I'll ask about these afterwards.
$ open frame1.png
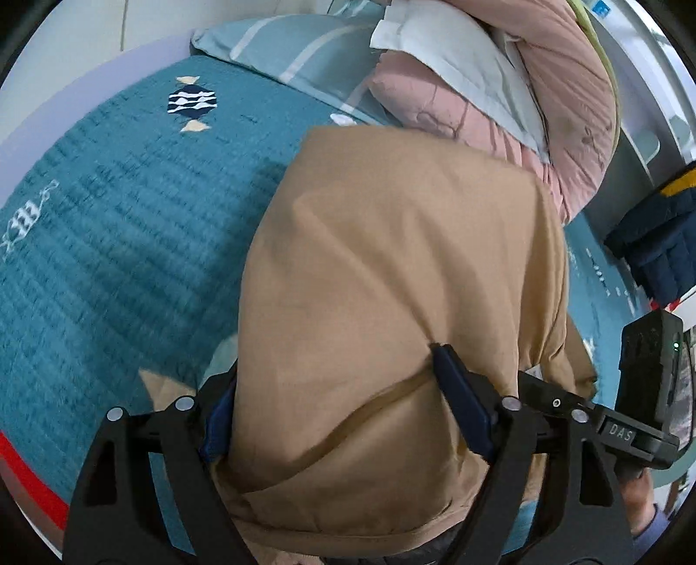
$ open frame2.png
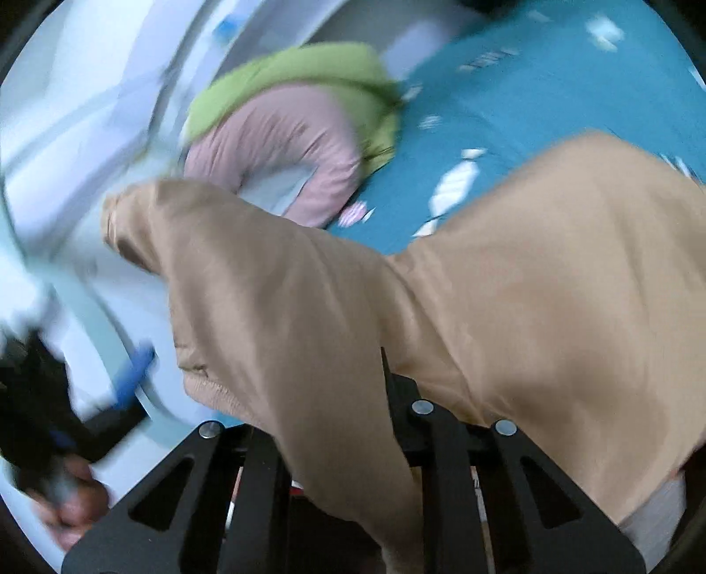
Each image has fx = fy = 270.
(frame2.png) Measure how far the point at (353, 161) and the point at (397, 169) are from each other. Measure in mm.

Just about 105 millimeters.

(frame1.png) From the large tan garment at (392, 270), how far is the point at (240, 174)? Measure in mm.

I'd say 179 millimeters.

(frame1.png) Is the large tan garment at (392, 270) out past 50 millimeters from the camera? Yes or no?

yes

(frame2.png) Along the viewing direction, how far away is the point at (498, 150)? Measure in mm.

The camera is 308 millimeters from the point at (498, 150).

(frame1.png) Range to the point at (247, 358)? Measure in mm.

It's about 81 millimeters away.

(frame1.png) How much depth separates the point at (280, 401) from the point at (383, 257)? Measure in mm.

Roughly 23 millimeters.

